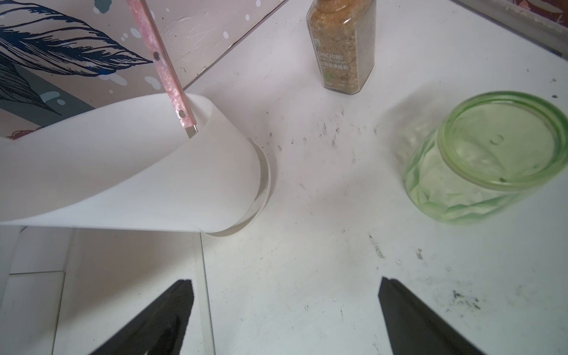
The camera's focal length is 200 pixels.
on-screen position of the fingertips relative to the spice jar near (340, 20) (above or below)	Below.
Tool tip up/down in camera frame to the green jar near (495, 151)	Up.
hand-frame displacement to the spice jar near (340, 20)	4.4 centimetres right, 12.2 centimetres up, 14.0 centimetres forward.
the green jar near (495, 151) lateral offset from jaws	12.0 centimetres right.
